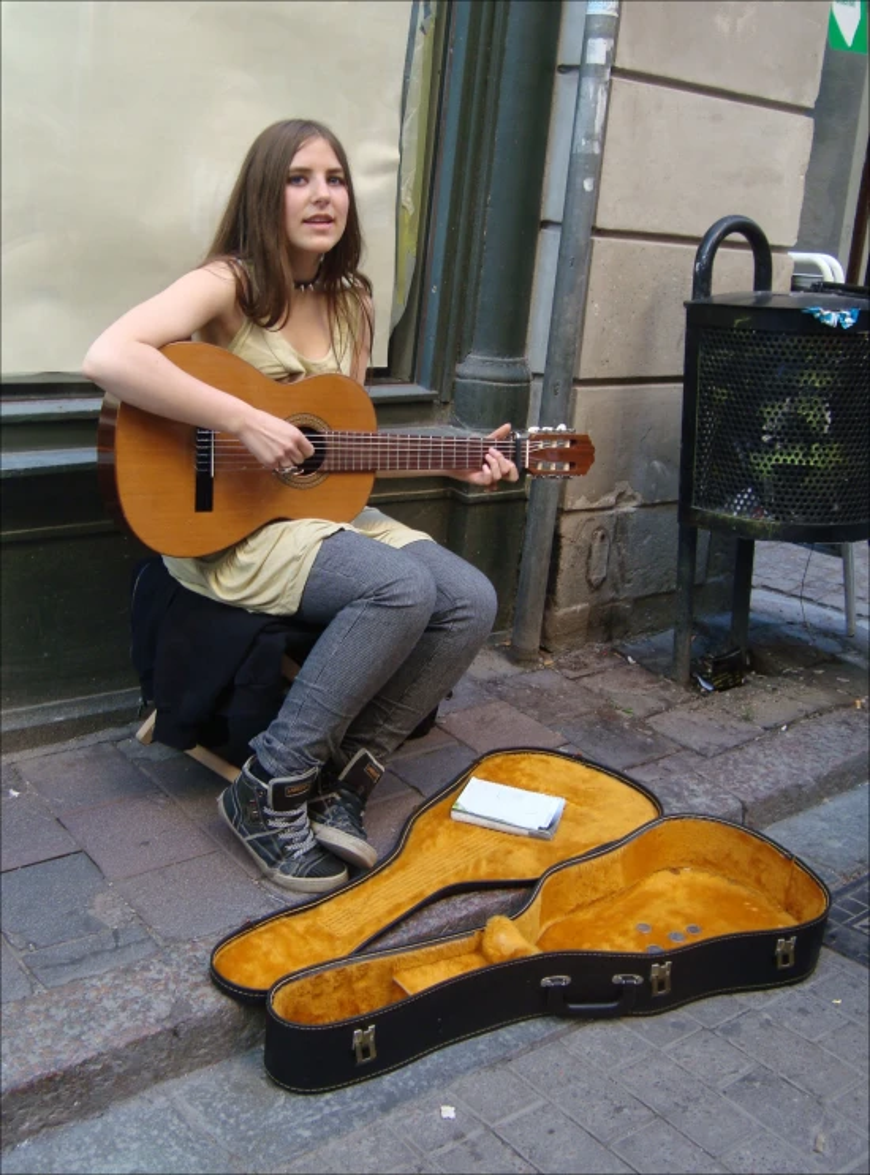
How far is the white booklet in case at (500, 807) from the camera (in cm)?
300.0
